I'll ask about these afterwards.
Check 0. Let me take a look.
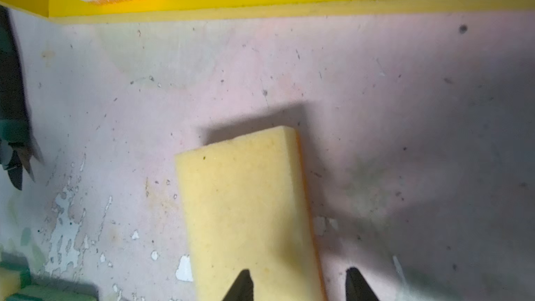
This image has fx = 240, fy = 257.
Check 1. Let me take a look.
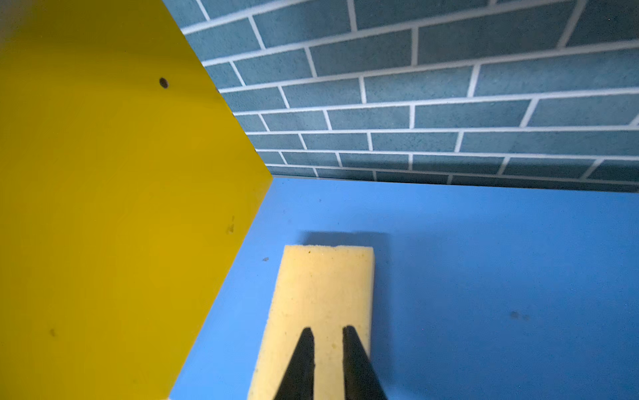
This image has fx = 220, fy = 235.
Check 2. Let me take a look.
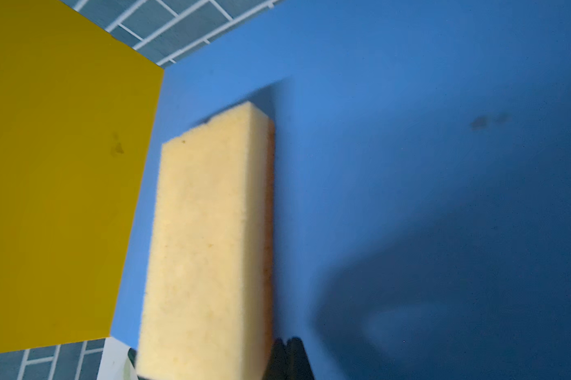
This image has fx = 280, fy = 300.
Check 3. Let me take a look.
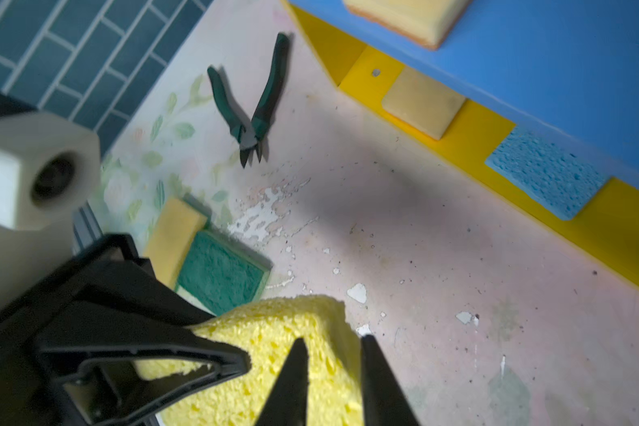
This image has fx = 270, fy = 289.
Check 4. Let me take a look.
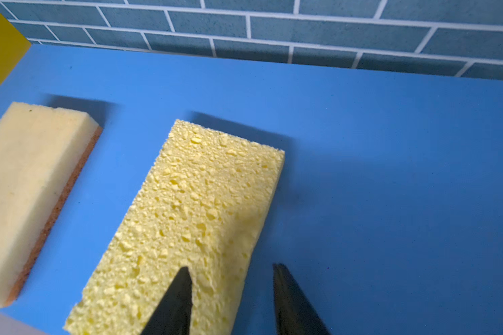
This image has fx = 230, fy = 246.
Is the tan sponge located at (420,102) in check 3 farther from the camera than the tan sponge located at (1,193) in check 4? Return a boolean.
true

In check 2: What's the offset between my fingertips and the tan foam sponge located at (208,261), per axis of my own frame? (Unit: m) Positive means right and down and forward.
[-0.032, -0.009, +0.033]

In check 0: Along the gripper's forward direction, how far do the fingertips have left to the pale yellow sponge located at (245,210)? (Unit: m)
0.029

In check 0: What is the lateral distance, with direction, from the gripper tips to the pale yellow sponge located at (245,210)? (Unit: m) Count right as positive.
-0.023

